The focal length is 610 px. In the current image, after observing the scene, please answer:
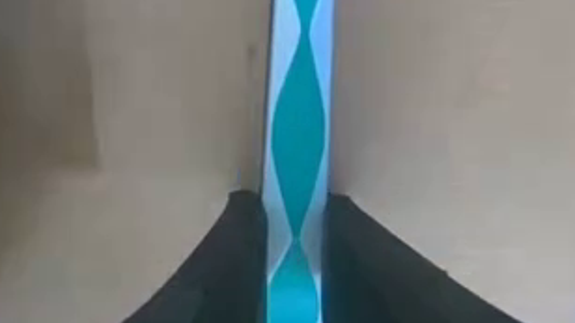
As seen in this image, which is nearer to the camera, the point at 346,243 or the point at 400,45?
the point at 346,243

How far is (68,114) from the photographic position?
110 millimetres

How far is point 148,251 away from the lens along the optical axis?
123 mm

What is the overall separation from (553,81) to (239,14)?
55 millimetres

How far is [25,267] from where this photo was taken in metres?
0.12

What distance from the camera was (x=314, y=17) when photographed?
9.8cm

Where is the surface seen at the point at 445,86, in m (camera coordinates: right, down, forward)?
(0.027, -0.013, 0.108)

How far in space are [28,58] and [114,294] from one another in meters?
0.05

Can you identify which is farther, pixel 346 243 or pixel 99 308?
pixel 99 308

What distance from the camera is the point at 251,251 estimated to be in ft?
0.25

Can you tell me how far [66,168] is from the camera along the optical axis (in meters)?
0.12

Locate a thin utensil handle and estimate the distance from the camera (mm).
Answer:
[301, 116], 104 mm

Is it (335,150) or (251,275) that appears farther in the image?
(335,150)

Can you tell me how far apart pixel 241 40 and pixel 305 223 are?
3.4 centimetres

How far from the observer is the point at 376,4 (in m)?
0.10

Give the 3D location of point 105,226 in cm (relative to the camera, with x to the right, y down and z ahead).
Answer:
(-3.7, 1.3, 12.1)

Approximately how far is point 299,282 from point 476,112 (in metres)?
0.04

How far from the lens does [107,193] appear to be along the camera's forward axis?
0.12 meters
